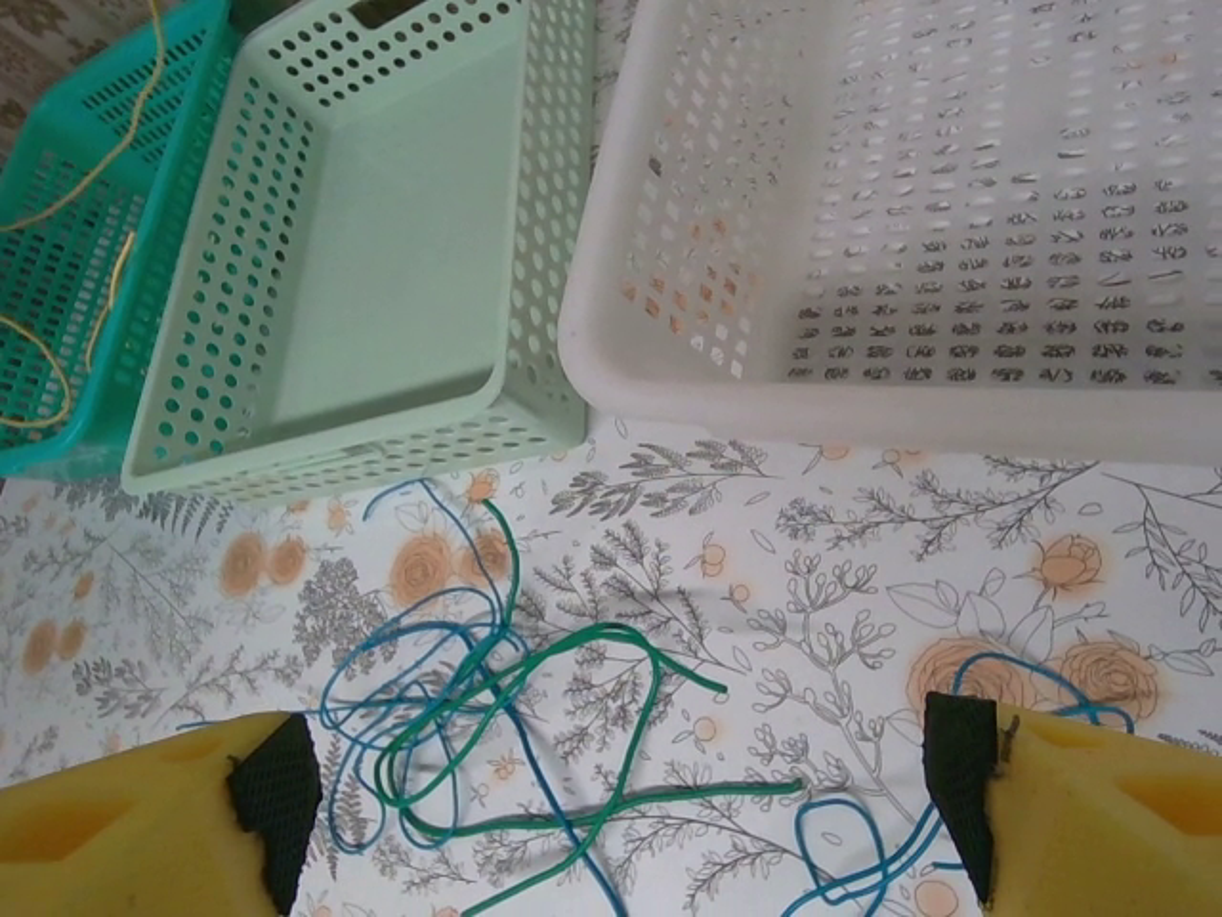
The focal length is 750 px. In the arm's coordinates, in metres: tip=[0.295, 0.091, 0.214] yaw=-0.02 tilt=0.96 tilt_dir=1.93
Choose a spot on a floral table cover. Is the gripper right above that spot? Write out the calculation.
Floral table cover: pixel (825, 577)
Going straight down, the gripper lands at: (898, 768)
Error right in the picture ≈ -0.016 m
Error up in the picture ≈ 0.070 m
Picture right, in the arm's axes = (cos(yaw), sin(yaw)) = (cos(-0.02), sin(-0.02)) = (1.000, -0.020)
Picture up, in the arm's axes = (-sin(yaw), cos(yaw)) = (0.020, 1.000)
Move = error right * picture right + error up * picture up = -0.016 * (1.000, -0.020) + 0.070 * (0.020, 1.000) = (-0.015, 0.070) m
Goal = tip + move = (0.295, 0.091) + (-0.015, 0.070) = (0.280, 0.161) m
Distance to move = sqrt((-0.015)^2 + 0.070^2) = 0.072 m
Lined up (within 0.02 m)? 0.072 >= 0.02, so no
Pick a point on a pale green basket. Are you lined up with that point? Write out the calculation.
Pale green basket: pixel (358, 339)
Going straight down, the gripper lands at: (898, 768)
Error right in the picture ≈ -0.284 m
Error up in the picture ≈ 0.261 m
Picture right, in the arm's axes = (cos(yaw), sin(yaw)) = (cos(-0.02), sin(-0.02)) = (1.000, -0.020)
Picture up, in the arm's axes = (-sin(yaw), cos(yaw)) = (0.020, 1.000)
Move = error right * picture right + error up * picture up = -0.284 * (1.000, -0.020) + 0.261 * (0.020, 1.000) = (-0.279, 0.267) m
Goal = tip + move = (0.295, 0.091) + (-0.279, 0.267) = (0.016, 0.358) m
Distance to move = sqrt((-0.279)^2 + 0.267^2) = 0.386 m
Lined up (within 0.02 m)? 0.386 >= 0.02, so no
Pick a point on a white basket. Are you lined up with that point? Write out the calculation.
White basket: pixel (884, 220)
Going straight down, the gripper lands at: (898, 768)
Error right in the picture ≈ 0.033 m
Error up in the picture ≈ 0.218 m
Picture right, in the arm's axes = (cos(yaw), sin(yaw)) = (cos(-0.02), sin(-0.02)) = (1.000, -0.020)
Picture up, in the arm's axes = (-sin(yaw), cos(yaw)) = (0.020, 1.000)
Move = error right * picture right + error up * picture up = 0.033 * (1.000, -0.020) + 0.218 * (0.020, 1.000) = (0.037, 0.217) m
Goal = tip + move = (0.295, 0.091) + (0.037, 0.217) = (0.332, 0.308) m
Distance to move = sqrt(0.037^2 + 0.217^2) = 0.220 m
Lined up (within 0.02 m)? 0.220 >= 0.02, so no
